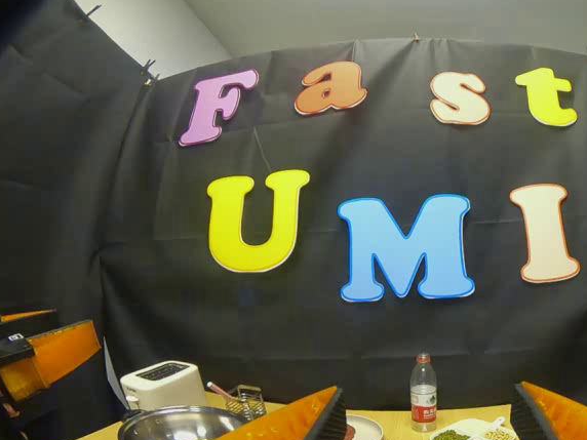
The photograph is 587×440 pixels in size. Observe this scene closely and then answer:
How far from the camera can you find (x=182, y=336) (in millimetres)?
967

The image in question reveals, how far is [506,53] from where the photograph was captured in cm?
81.6

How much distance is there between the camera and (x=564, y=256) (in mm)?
602

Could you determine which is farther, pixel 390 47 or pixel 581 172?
pixel 390 47

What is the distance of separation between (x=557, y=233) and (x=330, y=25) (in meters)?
2.354

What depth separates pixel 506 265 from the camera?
0.671 meters

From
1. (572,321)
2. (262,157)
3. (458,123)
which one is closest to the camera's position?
(572,321)

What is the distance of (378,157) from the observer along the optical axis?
2.829ft

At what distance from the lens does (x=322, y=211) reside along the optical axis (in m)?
0.884

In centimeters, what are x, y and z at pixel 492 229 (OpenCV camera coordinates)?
(48.6, 1.9, 70.6)

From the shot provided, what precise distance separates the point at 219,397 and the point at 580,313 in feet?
3.507

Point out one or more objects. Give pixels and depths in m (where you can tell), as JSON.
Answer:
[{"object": "small wire basket", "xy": [247, 401]}, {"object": "white toaster", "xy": [163, 385], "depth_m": 0.638}, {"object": "water bottle", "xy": [423, 394]}]

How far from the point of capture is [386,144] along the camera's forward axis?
86.4 cm

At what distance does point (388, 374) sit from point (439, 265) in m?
0.353

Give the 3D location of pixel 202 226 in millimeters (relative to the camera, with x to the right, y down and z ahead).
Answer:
(-289, 15, 1010)

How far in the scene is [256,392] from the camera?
2.513ft

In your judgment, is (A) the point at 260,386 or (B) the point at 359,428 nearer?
(B) the point at 359,428

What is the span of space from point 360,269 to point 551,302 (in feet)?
1.651
